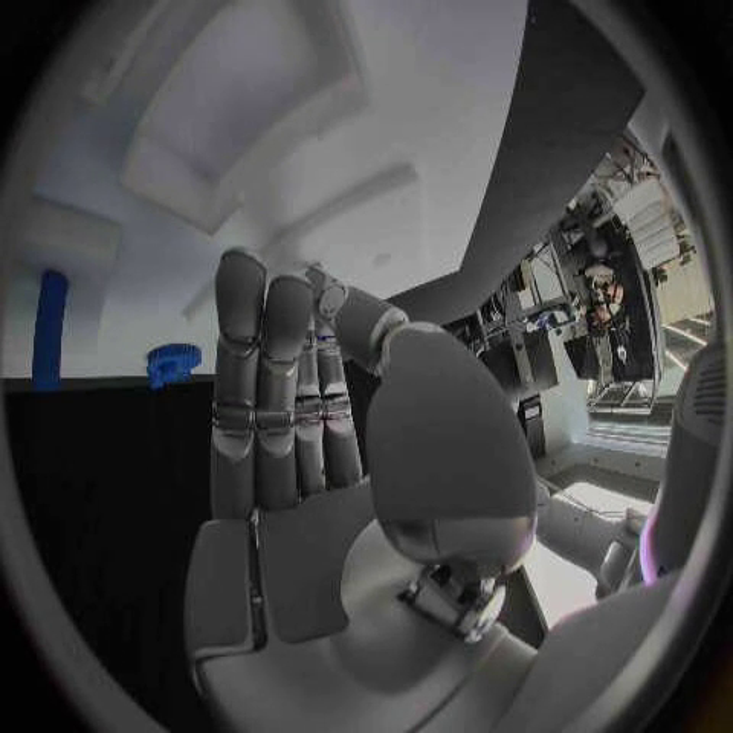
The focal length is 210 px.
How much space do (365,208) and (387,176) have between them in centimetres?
1.8

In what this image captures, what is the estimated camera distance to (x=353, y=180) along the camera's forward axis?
81mm

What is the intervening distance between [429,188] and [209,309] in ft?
0.537

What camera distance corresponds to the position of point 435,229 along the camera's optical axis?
13.3cm

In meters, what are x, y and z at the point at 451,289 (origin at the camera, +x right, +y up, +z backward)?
(0.139, 0.094, -0.290)

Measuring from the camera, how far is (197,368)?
24.2 centimetres

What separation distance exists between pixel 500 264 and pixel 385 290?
176mm

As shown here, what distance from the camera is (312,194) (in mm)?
82

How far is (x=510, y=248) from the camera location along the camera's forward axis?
194mm

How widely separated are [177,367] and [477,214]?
0.295m

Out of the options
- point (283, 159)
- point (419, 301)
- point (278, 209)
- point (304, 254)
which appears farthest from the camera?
point (419, 301)

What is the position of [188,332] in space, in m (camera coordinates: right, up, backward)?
(-0.157, 0.025, -0.149)

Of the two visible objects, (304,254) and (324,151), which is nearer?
(324,151)

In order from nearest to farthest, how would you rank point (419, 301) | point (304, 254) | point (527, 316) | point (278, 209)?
point (278, 209) < point (304, 254) < point (419, 301) < point (527, 316)

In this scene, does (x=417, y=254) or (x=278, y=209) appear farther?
(x=417, y=254)

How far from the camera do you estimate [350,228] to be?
106mm

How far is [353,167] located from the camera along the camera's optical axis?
0.074 metres

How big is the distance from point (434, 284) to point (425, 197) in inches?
6.54

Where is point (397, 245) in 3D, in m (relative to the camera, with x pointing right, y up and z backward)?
(0.027, 0.070, -0.138)

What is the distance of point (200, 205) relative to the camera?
0.059 meters

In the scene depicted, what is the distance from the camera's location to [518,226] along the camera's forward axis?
0.151m

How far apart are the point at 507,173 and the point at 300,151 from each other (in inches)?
5.09

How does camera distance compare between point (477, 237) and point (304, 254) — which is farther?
point (477, 237)
